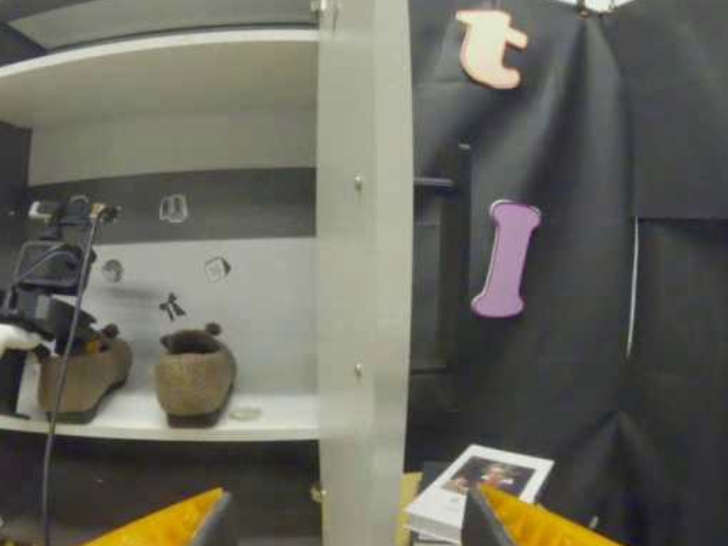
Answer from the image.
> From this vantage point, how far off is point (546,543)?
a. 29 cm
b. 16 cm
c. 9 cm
c
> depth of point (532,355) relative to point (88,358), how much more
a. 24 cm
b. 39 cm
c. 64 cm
c
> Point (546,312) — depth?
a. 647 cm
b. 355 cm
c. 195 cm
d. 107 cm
d
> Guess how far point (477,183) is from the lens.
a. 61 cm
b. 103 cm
b
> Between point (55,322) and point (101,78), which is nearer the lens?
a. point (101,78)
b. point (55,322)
b
